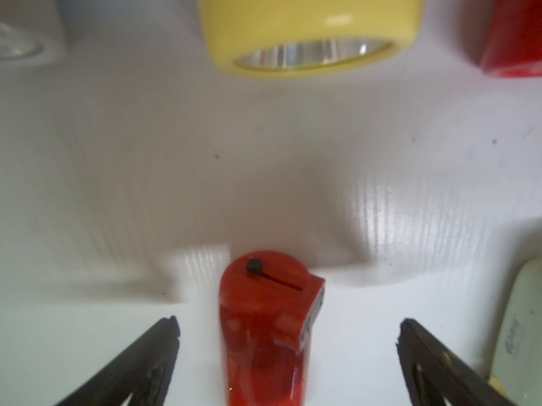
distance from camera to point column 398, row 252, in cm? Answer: Approx. 9.9 cm
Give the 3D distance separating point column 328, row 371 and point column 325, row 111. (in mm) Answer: Approx. 134 mm
